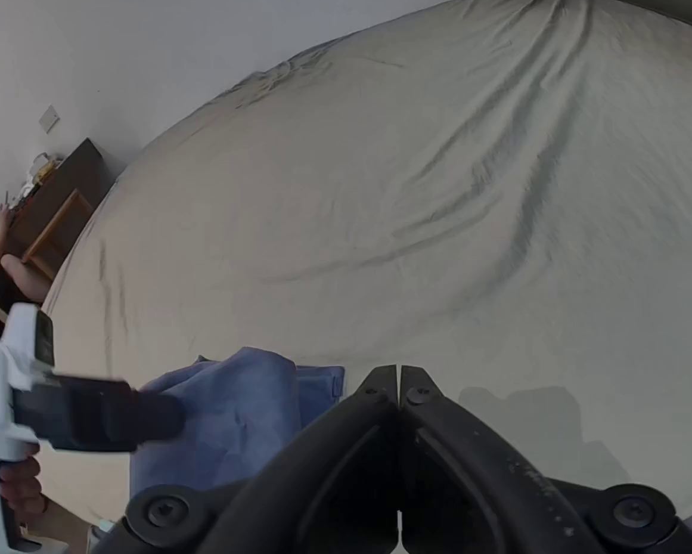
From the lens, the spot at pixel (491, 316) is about 25.2 cm away.
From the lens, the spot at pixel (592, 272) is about 22.6 cm away.
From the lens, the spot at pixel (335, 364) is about 29.1 cm away.
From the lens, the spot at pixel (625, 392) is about 17.0 cm away.
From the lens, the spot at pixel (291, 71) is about 101.3 cm away.
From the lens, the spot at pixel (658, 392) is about 15.6 cm away.
